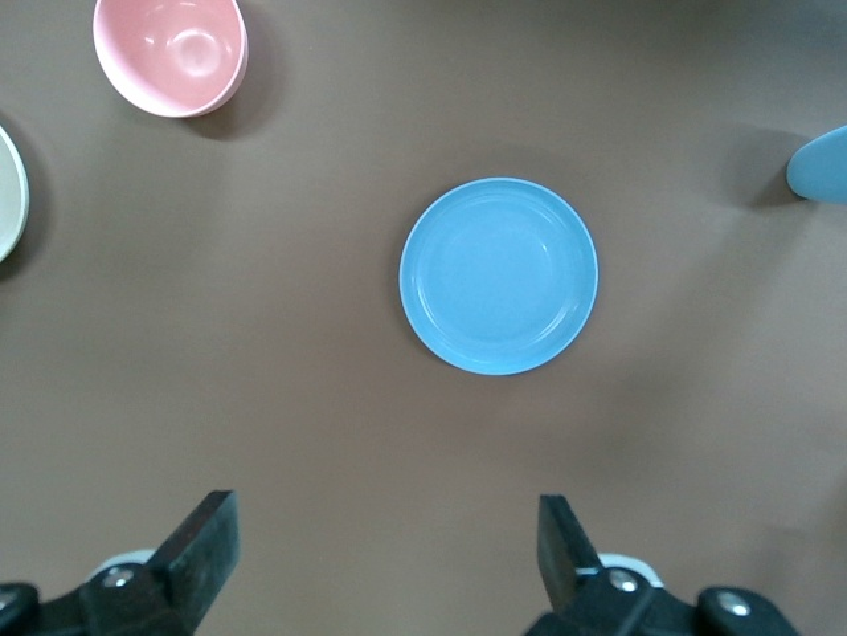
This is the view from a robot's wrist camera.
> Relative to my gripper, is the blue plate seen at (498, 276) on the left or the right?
With respect to the fingers, the blue plate is located on the right.
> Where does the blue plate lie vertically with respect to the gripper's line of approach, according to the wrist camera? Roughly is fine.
Viewed through the wrist-mounted camera, the blue plate is displaced vertically from the gripper's boresight by 0.06 m up.
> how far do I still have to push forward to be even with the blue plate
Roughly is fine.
Moving straight along its axis, the tool tip reaches the level of the blue plate after 0.38 m.
